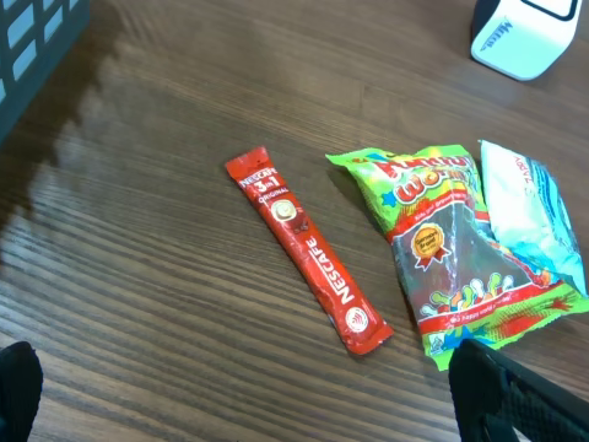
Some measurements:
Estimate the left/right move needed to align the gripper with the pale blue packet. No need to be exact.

21 centimeters to the right.

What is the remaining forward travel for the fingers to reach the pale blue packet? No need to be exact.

About 20 centimeters.

